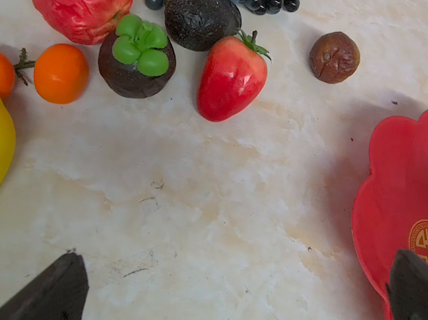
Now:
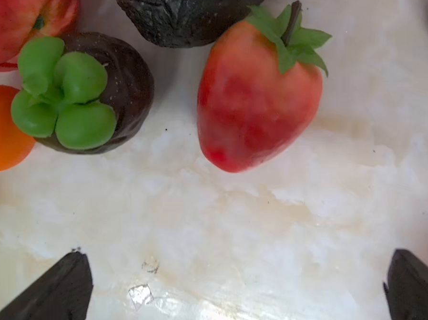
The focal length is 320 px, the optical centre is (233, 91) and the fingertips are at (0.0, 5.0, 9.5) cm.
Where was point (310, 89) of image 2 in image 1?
[263, 73]
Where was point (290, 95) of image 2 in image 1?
[254, 71]
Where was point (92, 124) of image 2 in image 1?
[161, 61]
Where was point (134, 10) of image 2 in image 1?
[180, 15]
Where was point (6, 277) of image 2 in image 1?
[34, 194]
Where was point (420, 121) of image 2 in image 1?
[308, 108]
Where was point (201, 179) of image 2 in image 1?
[193, 129]
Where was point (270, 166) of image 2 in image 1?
[235, 124]
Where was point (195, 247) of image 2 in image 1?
[189, 172]
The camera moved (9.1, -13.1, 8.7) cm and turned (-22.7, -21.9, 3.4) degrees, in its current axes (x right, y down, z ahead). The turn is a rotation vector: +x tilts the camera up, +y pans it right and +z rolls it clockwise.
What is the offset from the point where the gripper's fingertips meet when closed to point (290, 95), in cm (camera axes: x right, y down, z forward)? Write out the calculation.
In image 1: (254, 71)
Lens distortion: small
With the camera's turn undone = (254, 71) rotated by (22.7, 21.9, -3.4) degrees = (394, -85)
Shift in y = -85 - 95 = -180 px
Pixels from centre = -85 - 91 = -176 px
Depth = (focal length * move down - pixels from centre * move ahead) / shift = (320 * (-13.1) - (-176) * 8.7) / (-180) = (-4192 - (-1531.2)) / (-180) = -2660.8 / (-180) = 14.8 cm
Right of the camera = (x - centre x) * depth / focal length = (290 - 233) * 14.8 / 320 = 2.6 cm
Down from the camera = (y - centre y) * depth / focal length = (95 - 91) * 14.8 / 320 = 0.2 cm
Offset = (right, down, depth) - fingertips = (2.6, 0.2, 14.8) - (0.0, 5.0, 9.5) = (2.6, -4.8, 5.3) cm
Would closing now pinch that exact spot? no
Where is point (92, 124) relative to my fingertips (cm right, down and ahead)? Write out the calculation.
In image 1: (161, 61)
Lens distortion: small
With the camera's turn undone = (161, 61) rotated by (22.7, 21.9, -3.4) degrees = (279, -78)
Shift in y = -78 - 124 = -202 px
Pixels from centre = -78 - 91 = -169 px
Depth = (focal length * move down - pixels from centre * move ahead) / shift = (320 * (-13.1) - (-169) * 8.7) / (-202) = (-4192 - (-1470.3)) / (-202) = -2721.7 / (-202) = 13.5 cm
Right of the camera = (x - centre x) * depth / focal length = (92 - 233) * 13.5 / 320 = -5.9 cm
Down from the camera = (y - centre y) * depth / focal length = (124 - 91) * 13.5 / 320 = 1.4 cm
Offset = (right, down, depth) - fingertips = (-5.9, 1.4, 13.5) - (0.0, 5.0, 9.5) = (-5.9, -3.6, 4.0) cm
Would closing now pinch that exact spot? no
